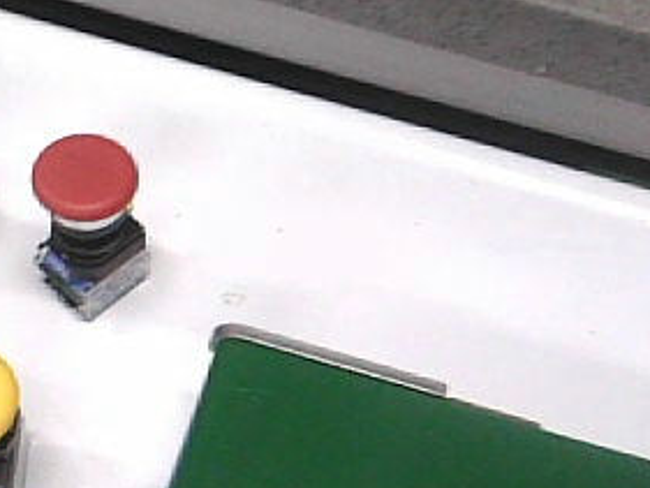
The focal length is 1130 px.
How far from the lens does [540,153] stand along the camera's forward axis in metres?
0.537

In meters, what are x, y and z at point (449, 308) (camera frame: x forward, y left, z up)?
(0.476, -0.052, -0.027)

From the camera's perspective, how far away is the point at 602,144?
20.68 inches

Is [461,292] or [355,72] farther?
[355,72]

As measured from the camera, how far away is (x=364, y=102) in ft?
1.766

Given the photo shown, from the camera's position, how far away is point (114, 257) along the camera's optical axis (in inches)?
16.99

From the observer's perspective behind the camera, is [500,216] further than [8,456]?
Yes

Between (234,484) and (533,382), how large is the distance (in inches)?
6.17

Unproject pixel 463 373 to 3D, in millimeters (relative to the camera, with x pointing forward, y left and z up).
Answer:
(460, -56, -52)

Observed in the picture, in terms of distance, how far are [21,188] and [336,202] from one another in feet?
0.446

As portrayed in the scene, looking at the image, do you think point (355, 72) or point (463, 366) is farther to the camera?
point (355, 72)

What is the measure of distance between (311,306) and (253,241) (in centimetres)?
3.9

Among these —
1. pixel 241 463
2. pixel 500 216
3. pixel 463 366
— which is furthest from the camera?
pixel 500 216

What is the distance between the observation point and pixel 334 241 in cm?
48.8

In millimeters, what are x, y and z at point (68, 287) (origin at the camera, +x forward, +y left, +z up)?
(441, 100, -17)

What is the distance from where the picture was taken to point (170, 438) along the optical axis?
0.429 m

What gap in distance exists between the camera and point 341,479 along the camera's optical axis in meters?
0.360

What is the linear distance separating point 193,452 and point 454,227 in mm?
187

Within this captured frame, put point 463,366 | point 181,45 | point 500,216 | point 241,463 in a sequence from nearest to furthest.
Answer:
point 241,463 < point 463,366 < point 500,216 < point 181,45

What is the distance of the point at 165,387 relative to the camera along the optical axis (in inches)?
17.32

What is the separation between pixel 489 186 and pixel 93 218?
197 mm

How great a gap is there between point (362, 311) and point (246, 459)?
0.409ft

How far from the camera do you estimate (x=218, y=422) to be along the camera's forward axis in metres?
0.365
